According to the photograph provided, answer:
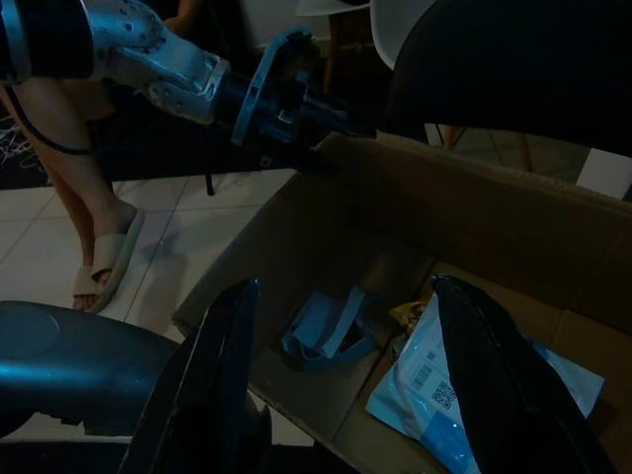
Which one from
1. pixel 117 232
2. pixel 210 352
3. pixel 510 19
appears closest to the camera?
pixel 210 352

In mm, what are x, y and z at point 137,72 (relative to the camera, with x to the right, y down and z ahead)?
(-127, -113, 284)

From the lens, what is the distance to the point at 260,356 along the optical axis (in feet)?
1.43

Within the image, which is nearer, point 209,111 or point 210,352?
point 210,352

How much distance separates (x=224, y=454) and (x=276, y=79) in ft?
0.98

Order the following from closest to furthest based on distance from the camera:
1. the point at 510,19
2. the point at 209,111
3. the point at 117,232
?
the point at 209,111
the point at 510,19
the point at 117,232

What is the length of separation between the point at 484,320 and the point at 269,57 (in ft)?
1.00

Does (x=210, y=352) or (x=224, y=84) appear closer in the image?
(x=210, y=352)

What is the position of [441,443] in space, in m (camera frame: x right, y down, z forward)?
(0.104, 0.177, 0.329)

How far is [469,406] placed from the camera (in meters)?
0.09

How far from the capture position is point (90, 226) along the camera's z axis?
101.8 cm

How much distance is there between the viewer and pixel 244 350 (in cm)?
9.0

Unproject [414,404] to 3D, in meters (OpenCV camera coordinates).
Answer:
(0.087, 0.153, 0.351)

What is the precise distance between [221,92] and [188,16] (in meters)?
0.94

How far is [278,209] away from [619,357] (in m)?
0.36

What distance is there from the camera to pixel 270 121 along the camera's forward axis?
315mm

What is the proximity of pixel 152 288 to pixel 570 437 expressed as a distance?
1.08 metres

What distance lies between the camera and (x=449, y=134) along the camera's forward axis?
0.92 metres

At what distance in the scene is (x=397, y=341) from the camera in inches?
16.22

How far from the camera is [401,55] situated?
485 mm

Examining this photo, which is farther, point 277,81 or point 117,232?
point 117,232

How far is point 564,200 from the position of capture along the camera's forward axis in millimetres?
356

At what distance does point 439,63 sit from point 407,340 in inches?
12.52
